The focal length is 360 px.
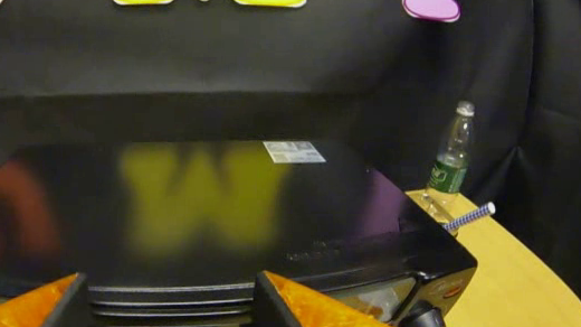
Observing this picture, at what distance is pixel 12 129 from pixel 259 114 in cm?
45.5

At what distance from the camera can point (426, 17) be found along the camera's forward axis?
66.2 cm

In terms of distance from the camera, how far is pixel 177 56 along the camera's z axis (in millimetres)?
546

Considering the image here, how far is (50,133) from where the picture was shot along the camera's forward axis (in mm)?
519

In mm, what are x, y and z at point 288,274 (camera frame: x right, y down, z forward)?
(2, 63, 172)

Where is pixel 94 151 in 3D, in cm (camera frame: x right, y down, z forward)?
(-17.0, -1.0, 27.8)

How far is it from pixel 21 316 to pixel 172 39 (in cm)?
54.5

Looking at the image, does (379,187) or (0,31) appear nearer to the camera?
(379,187)

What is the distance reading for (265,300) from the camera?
13.8 cm

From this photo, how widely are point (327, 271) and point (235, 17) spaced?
0.519 meters

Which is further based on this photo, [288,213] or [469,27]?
[469,27]

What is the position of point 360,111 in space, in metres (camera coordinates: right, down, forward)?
(0.143, -0.113, 0.698)

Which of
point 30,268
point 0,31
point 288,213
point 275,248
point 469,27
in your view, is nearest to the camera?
point 30,268

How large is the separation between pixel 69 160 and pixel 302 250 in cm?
20.6

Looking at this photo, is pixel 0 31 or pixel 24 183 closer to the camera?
pixel 24 183

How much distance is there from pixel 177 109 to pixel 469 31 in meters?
0.695

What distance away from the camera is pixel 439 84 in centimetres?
74.2

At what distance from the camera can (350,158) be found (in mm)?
324

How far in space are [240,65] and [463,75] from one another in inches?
21.11

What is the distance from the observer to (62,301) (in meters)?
0.104

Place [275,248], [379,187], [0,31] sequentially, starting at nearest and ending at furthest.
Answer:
1. [275,248]
2. [379,187]
3. [0,31]

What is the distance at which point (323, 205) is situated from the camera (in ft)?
0.787

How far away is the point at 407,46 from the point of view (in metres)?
0.672
